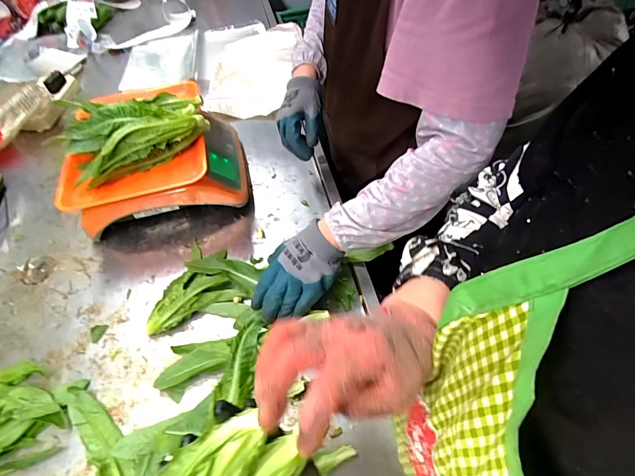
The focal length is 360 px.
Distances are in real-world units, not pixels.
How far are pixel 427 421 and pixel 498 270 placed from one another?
147 mm

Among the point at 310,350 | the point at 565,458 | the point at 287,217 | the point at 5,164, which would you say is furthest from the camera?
the point at 5,164

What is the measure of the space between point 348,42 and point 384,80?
0.105m

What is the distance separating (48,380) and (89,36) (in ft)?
3.090

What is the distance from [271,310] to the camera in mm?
515

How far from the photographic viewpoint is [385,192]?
464 millimetres

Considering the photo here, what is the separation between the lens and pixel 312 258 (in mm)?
504

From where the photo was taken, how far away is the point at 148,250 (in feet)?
2.188

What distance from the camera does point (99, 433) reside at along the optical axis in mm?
473

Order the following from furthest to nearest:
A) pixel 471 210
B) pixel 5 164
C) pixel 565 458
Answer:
pixel 5 164 > pixel 471 210 > pixel 565 458

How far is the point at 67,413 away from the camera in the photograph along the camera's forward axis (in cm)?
48.2

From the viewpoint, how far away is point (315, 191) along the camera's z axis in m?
0.688

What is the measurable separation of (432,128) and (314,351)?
317 millimetres

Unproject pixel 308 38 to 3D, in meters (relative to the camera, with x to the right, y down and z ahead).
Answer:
(-0.016, -0.352, 0.639)

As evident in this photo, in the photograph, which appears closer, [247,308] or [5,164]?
[247,308]

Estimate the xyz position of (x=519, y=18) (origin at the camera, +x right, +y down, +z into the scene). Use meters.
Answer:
(0.206, -0.224, 0.369)

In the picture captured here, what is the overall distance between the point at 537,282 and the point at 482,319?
0.046m

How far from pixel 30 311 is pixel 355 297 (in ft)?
1.698

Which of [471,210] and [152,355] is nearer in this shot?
[471,210]

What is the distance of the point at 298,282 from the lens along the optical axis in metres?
0.504

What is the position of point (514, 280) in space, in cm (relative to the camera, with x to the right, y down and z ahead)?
(11.4, 2.5, 21.0)

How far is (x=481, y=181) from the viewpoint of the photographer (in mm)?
398

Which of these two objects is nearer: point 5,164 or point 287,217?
point 287,217
